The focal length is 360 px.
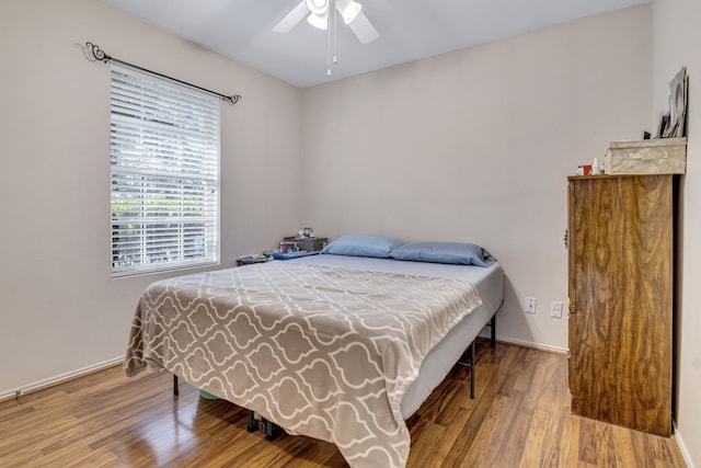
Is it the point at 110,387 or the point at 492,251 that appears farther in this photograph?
the point at 492,251

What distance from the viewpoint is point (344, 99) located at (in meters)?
3.90

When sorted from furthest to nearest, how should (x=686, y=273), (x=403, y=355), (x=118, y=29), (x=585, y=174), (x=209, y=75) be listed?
(x=209, y=75)
(x=118, y=29)
(x=585, y=174)
(x=686, y=273)
(x=403, y=355)

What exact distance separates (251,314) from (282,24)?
1814 millimetres

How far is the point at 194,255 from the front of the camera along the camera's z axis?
10.6 feet

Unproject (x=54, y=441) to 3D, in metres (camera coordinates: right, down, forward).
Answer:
(-1.43, 1.00, 1.74)

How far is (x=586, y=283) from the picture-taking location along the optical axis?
194 cm

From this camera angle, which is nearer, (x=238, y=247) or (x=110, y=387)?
(x=110, y=387)

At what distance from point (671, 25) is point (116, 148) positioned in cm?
359

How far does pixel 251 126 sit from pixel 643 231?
325 centimetres

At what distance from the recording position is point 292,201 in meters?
4.18

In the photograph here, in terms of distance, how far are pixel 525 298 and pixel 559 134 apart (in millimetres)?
1327

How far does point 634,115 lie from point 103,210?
3816 millimetres

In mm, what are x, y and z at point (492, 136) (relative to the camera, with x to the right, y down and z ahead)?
(1203, -827, 3061)

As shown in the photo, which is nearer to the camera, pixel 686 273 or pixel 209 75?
pixel 686 273

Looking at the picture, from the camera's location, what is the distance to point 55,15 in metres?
2.29

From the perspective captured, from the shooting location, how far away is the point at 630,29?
8.34 feet

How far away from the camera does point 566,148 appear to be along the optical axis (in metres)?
2.77

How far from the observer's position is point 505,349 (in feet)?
9.71

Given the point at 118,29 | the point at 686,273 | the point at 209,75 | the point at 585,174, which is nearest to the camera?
the point at 686,273

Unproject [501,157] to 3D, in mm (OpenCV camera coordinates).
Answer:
(1263, -643, 3025)

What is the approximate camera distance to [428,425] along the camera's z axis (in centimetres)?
187

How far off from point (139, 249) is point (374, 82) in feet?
8.72
